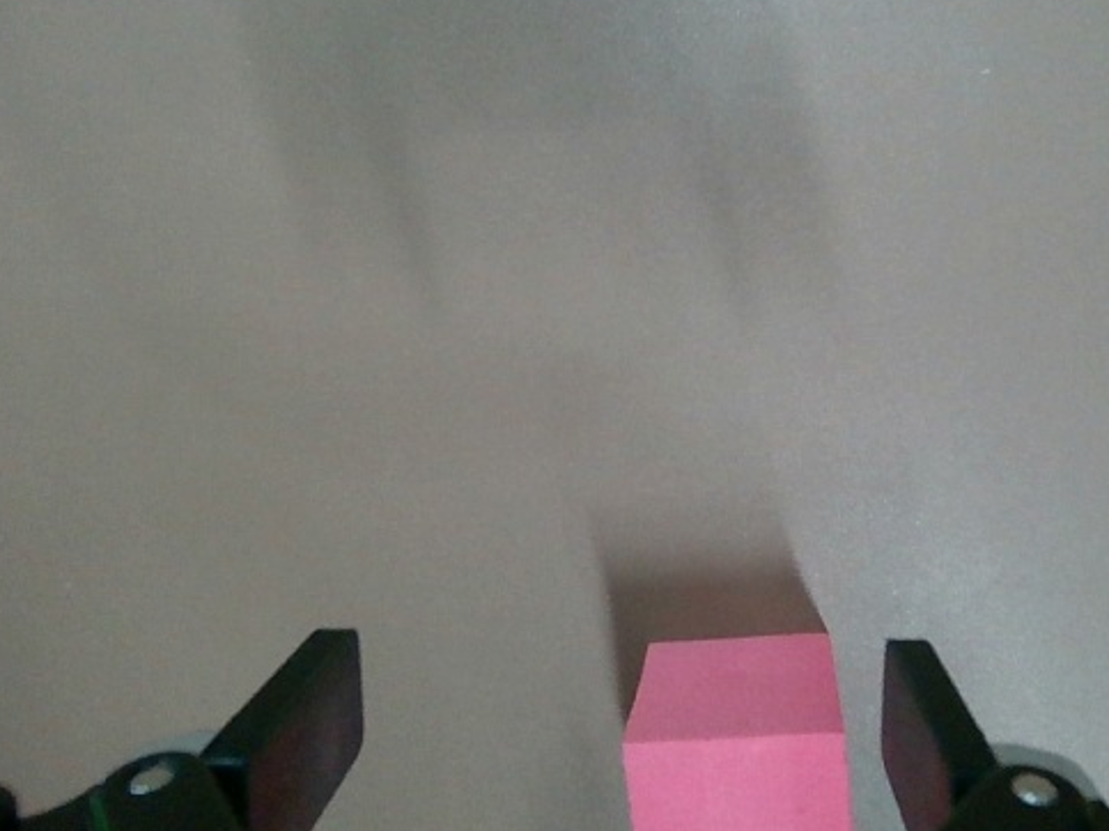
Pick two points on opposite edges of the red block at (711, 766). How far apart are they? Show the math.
Real size ≈ 5.9 cm
Edges: (626, 772), (846, 759)
Apparent size = √((846 - 626)² + (772 - 759)²) = 220 px
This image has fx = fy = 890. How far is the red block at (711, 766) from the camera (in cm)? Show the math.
Distance from the camera = focal length × real size / apparent size = 890 × 5.9 / 220 = 23.9 cm
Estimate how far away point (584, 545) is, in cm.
29.2
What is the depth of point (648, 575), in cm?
29.2
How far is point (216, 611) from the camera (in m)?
0.305
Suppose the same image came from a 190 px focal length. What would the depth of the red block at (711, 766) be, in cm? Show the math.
Distance from the camera = focal length × real size / apparent size = 190 × 5.9 / 220 = 5.1 cm
